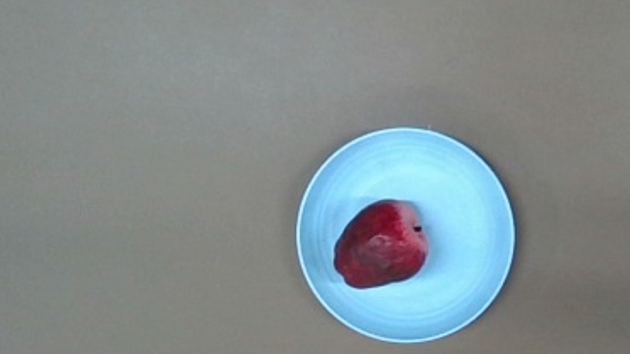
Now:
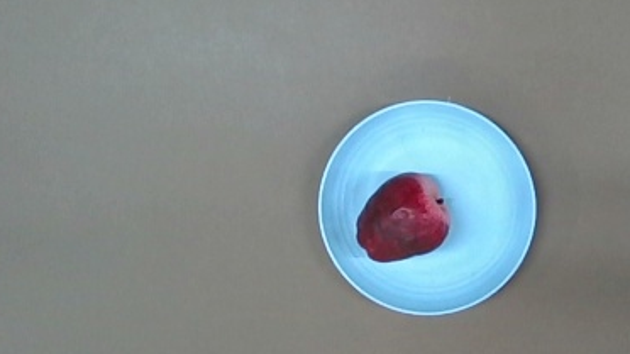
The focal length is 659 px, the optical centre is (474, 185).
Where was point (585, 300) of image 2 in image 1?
[562, 330]
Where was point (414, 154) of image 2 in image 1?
[393, 181]
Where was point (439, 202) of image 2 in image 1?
[417, 229]
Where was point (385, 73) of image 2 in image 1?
[367, 99]
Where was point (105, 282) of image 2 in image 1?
[82, 301]
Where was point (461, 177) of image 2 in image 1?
[440, 204]
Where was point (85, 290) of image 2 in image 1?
[61, 309]
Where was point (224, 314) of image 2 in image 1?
[200, 336]
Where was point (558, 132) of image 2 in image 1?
[538, 162]
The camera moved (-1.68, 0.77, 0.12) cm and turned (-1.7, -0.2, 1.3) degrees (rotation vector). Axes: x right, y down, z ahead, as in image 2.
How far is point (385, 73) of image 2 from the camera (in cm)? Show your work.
In image 1: (367, 99)
Lens distortion: small
Without the rotation = (367, 99) rotated by (1.7, 0.2, -1.3) degrees = (367, 82)
Parallax in x = 367 - 385 = -18 px
Pixels from centre = 367 - 474 = -107 px
Depth = (focal length · move right - pixels from centre · move ahead) / parallax = (659 · (-1.68) - (-107) · 0.12) / (-18) = (-1107.12 - (-12.84)) / (-18) = -1094.28 / (-18) = 60.8 cm
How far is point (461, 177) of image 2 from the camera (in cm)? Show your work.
In image 1: (440, 204)
Lens distortion: small
Without the rotation = (440, 204) rotated by (1.7, 0.2, -1.3) degrees = (443, 185)
Parallax in x = 443 - 461 = -18 px
Pixels from centre = 443 - 474 = -31 px
Depth = (focal length · move right - pixels from centre · move ahead) / parallax = (659 · (-1.68) - (-31) · 0.12) / (-18) = (-1107.12 - (-3.72)) / (-18) = -1103.4 / (-18) = 61.3 cm
